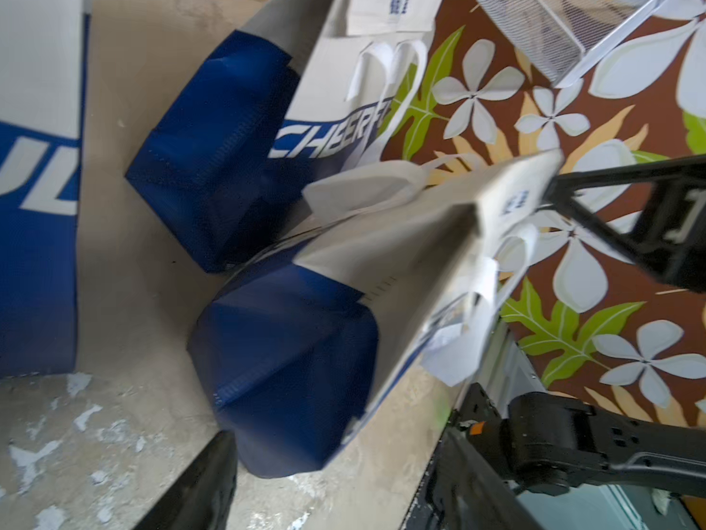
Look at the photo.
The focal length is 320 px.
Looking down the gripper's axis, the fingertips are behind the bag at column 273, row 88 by 19.4 cm.
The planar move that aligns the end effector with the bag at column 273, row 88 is 4.8 cm to the left and 9.1 cm up.
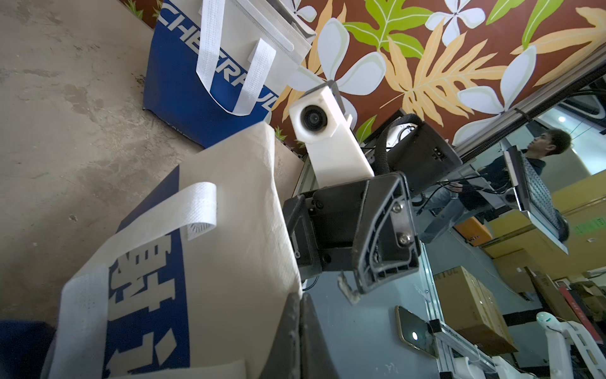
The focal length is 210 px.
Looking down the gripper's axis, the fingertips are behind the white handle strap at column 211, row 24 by 27.6 cm.
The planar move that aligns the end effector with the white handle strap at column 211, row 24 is 11.7 cm to the left and 13.9 cm up.
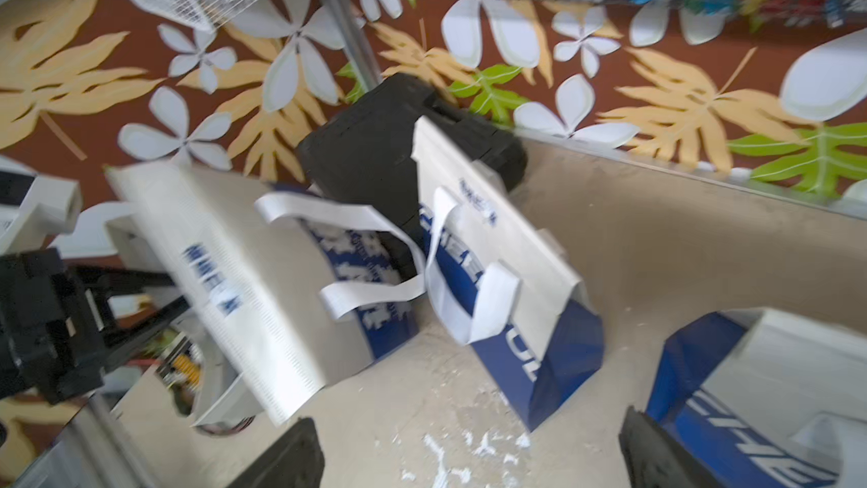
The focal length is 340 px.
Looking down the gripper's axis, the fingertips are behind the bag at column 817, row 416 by 5.9 cm.
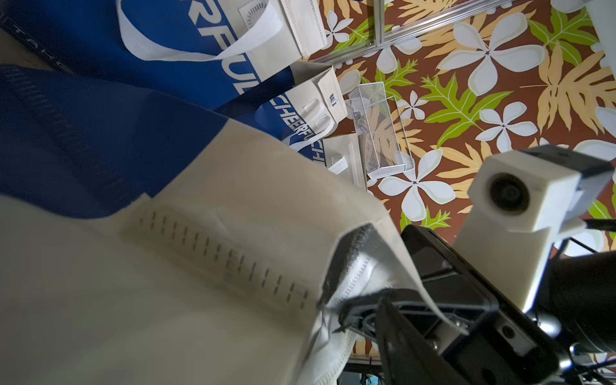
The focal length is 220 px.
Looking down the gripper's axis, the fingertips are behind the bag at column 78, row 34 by 17.3 cm.
